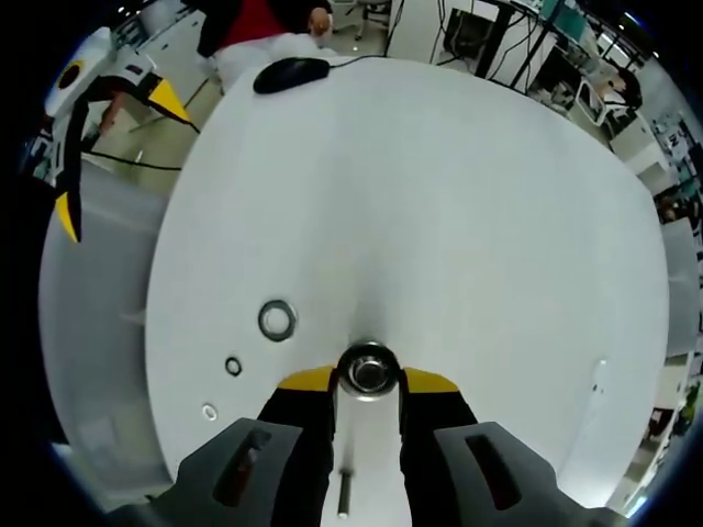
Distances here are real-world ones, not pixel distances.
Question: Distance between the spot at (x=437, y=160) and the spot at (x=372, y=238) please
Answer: 11.2 centimeters.

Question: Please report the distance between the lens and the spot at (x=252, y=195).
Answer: 20.7 centimeters.

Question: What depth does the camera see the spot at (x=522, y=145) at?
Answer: 22.2 centimeters.

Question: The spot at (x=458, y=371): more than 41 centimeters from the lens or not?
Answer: No.

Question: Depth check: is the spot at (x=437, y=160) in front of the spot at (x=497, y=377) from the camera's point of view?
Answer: No.

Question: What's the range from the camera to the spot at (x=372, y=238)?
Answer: 19.7 centimeters.

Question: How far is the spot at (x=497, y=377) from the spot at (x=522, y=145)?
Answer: 28.4 centimeters.

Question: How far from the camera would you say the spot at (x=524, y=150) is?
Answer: 22.0 centimeters.

